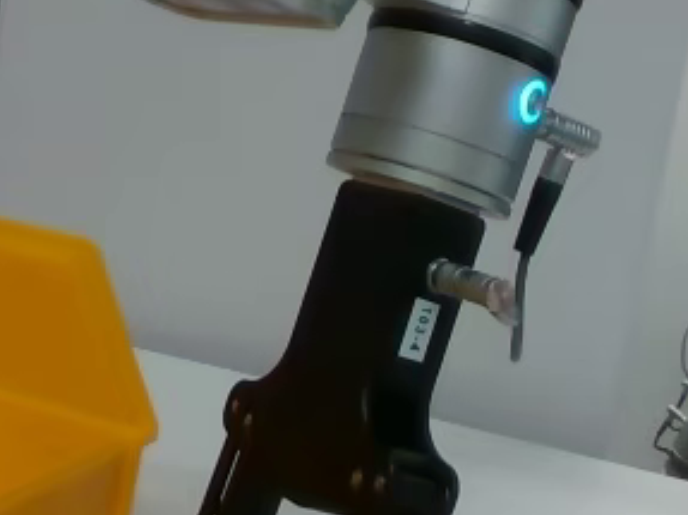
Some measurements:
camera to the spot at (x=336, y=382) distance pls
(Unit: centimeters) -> 42.0 centimeters
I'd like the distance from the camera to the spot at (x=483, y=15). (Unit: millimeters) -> 411 millimeters
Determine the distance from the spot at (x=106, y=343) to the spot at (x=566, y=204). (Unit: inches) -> 15.8 inches
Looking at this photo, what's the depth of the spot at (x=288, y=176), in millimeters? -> 862 millimeters
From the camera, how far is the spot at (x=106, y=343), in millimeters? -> 501 millimeters
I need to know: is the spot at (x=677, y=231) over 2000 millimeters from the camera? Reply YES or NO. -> YES
